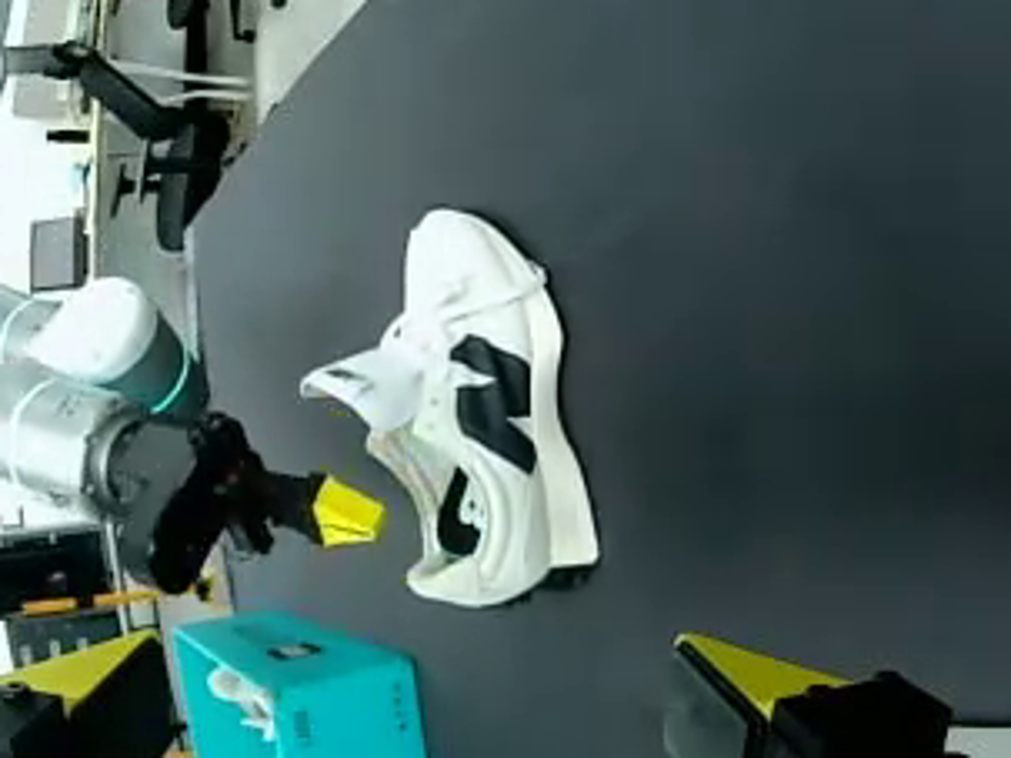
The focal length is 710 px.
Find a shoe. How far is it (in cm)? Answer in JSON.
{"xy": [452, 395], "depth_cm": 45.0}
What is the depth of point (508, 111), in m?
0.516
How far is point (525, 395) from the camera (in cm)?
46.2
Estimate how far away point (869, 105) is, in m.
0.285
